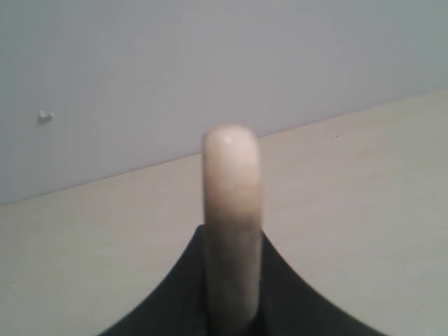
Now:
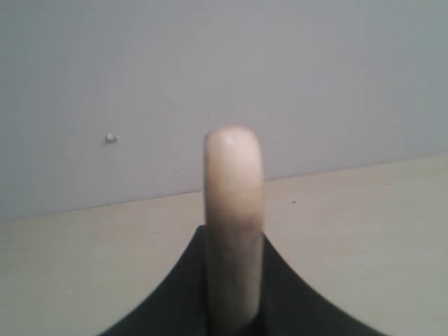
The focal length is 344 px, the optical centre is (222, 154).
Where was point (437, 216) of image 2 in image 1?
[386, 160]
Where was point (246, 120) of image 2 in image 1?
[189, 83]
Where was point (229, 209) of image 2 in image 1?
moved
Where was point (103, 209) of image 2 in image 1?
[49, 197]
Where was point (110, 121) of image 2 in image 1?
[40, 97]
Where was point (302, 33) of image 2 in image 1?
out of view
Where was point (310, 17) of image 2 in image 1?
out of view
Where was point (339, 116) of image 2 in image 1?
[284, 70]
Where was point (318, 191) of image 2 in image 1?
[270, 151]
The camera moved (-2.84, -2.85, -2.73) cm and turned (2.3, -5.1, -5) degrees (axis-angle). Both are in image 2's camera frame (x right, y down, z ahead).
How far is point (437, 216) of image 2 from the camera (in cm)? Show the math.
In image 1: (386, 160)
Lens distortion: small
With the camera's turn undone = (386, 160) rotated by (-2.3, 5.1, 5) degrees = (424, 191)
Shift in y = 191 - 216 = -25 px
Pixels from centre = 191 - 154 = 37 px
Depth = (focal length × move down - pixels from centre × move ahead) / shift = (344 × (-2.85) - 37 × (-2.73)) / (-25) = (-980.4 - (-101.01)) / (-25) = -879.39 / (-25) = 35.2 cm
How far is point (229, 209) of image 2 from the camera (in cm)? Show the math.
In image 1: it moved, so can't triangulate
Estimated depth ≈ 6.7 cm
